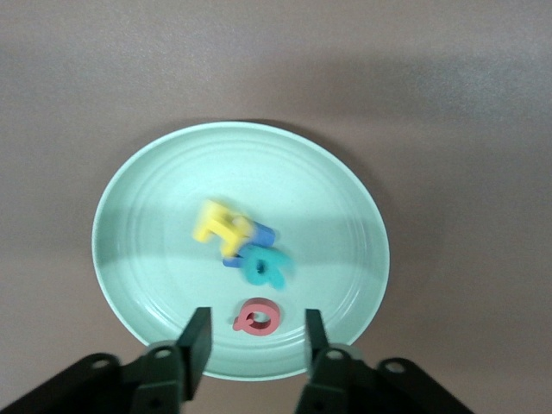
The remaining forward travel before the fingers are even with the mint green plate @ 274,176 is 6.3 cm.
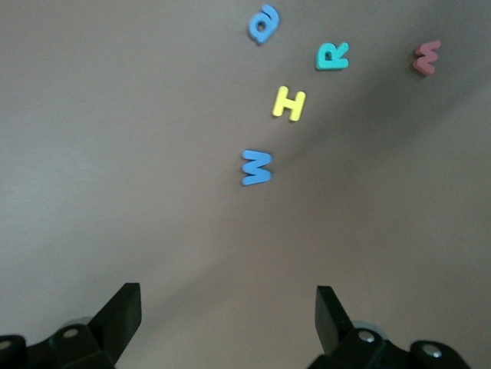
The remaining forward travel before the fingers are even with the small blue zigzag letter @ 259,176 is 17.5 cm.
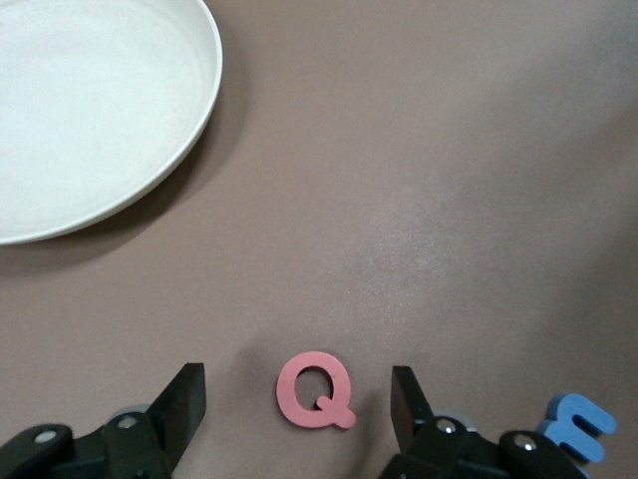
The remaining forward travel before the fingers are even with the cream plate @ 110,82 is 8.1 cm.
